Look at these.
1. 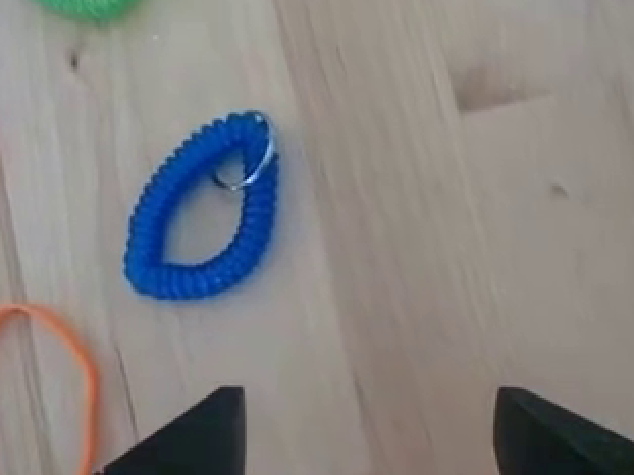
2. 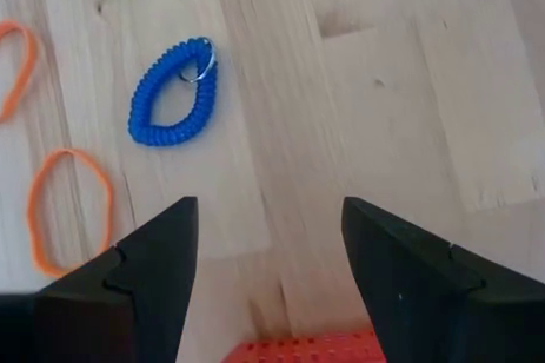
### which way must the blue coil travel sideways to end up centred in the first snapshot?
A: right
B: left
A

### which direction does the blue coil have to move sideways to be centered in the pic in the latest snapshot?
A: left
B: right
B

